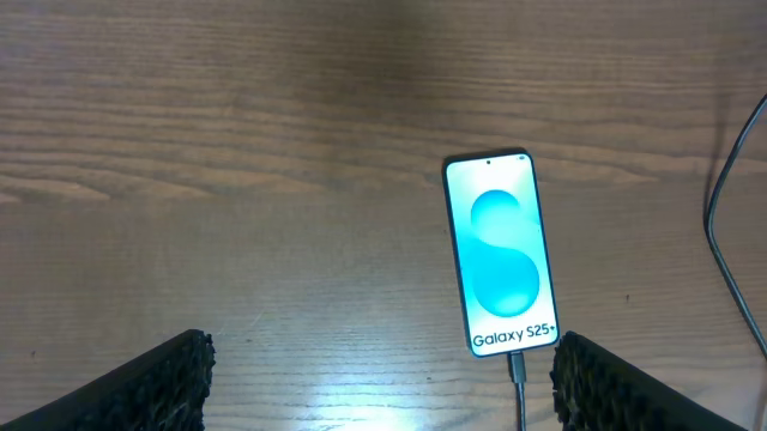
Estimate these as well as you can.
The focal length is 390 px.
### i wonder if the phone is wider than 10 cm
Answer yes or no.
no

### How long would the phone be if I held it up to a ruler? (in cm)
16.1 cm

